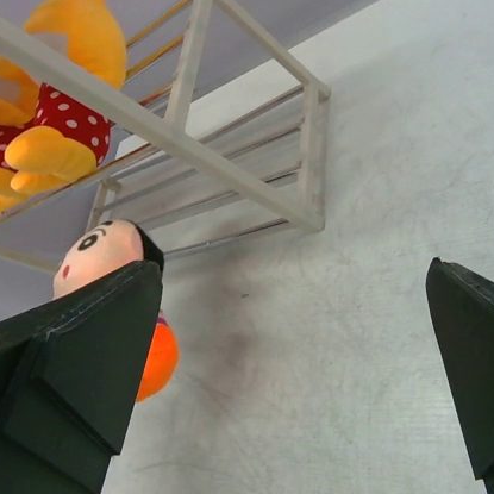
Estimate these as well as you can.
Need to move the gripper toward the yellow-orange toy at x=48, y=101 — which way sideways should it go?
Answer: left
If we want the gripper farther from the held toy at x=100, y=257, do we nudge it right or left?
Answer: right
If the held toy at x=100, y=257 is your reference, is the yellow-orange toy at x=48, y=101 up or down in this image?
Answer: up
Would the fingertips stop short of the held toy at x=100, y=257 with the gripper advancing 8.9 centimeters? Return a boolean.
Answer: true
